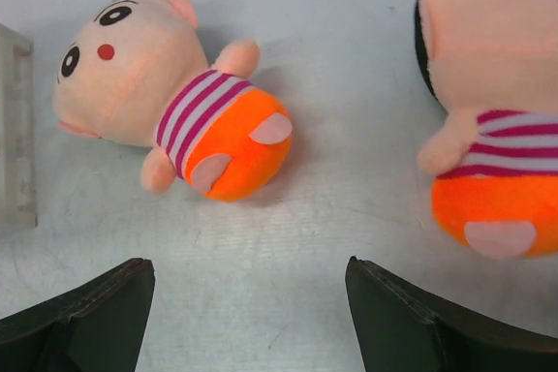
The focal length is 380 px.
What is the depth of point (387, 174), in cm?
27.0
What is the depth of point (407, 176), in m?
0.266
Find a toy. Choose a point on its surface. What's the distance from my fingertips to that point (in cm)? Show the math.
Where the fingertips would meet: at (242, 261), depth ~ 14.9 cm
Toy: at (139, 84), depth ~ 23.6 cm
Forward = object depth - fingertip depth = 23.6 - 14.9 = 8.7 cm
Right of the fingertips ~ -6.6 cm
Down from the fingertips ~ -9.9 cm
Total distance = sqrt(forward**2 + right**2 + down**2) = sqrt(8.7**2 + (-6.6)**2 + (-9.9)**2) = 14.7 cm
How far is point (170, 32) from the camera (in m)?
0.241
